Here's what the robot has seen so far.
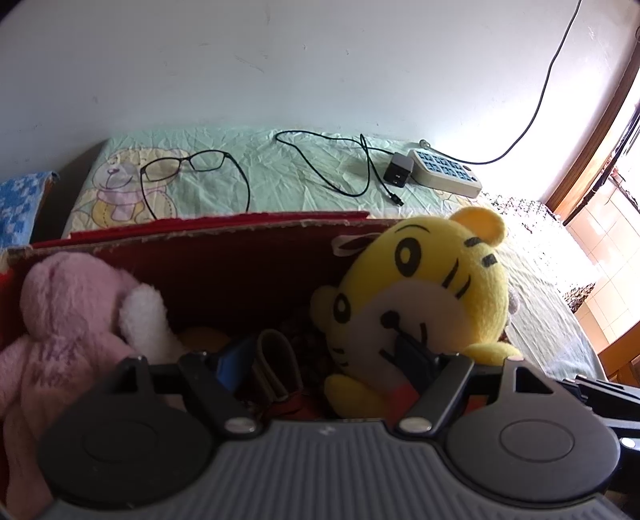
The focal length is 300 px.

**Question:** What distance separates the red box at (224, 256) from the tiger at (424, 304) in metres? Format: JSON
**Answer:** {"result_m": 0.111}

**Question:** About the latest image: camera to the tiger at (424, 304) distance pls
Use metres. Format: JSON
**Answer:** {"result_m": 0.129}

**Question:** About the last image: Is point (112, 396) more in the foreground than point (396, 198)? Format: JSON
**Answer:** {"result": true}

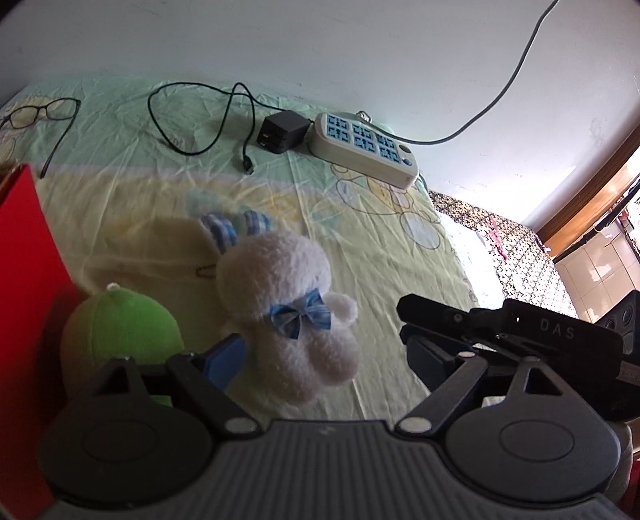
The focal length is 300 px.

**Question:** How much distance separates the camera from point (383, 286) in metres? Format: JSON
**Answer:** {"result_m": 0.299}

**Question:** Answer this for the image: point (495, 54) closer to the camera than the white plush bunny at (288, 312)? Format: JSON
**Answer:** {"result": false}

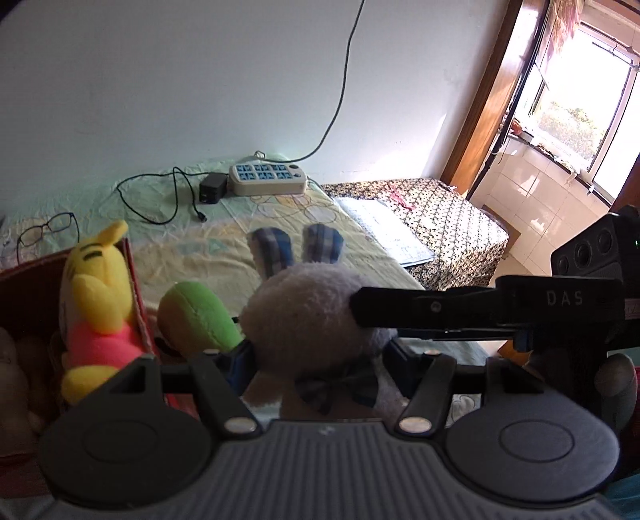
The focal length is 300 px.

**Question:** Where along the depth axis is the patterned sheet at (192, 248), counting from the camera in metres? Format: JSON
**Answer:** {"result_m": 0.444}

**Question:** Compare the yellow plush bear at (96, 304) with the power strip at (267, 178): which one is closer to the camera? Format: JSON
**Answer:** {"result": "yellow plush bear"}

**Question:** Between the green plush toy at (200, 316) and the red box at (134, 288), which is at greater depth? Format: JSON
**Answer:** {"result": "green plush toy"}

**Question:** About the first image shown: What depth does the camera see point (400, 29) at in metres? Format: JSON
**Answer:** {"result_m": 0.431}

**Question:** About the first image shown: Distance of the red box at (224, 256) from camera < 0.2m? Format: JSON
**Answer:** {"result": true}

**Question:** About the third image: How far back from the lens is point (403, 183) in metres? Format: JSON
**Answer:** {"result_m": 1.169}

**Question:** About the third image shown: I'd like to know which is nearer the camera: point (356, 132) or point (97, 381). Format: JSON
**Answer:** {"result": "point (97, 381)"}

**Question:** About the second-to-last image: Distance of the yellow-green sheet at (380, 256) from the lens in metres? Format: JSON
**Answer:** {"result_m": 0.322}

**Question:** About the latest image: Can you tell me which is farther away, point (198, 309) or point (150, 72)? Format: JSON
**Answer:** {"result": "point (150, 72)"}

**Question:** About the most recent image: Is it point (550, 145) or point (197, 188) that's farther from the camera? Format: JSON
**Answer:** {"result": "point (550, 145)"}

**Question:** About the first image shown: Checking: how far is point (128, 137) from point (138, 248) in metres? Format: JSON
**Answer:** {"result_m": 0.433}

